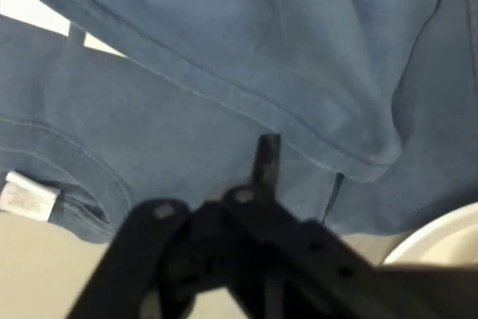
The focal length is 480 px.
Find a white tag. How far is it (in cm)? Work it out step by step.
Pixel: (28, 196)
Opposite edges: (20, 216), (34, 181)
Span in the image = sqrt((34 - 20)**2 + (216 - 181)**2) = 38 px
Actual span ~ 2.8 cm
Depth = focal length * actual span / span in the image = 480 * 2.8 / 38 = 35.4 cm
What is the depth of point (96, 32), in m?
0.29
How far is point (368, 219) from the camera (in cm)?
34.7
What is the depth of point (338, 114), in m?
0.31
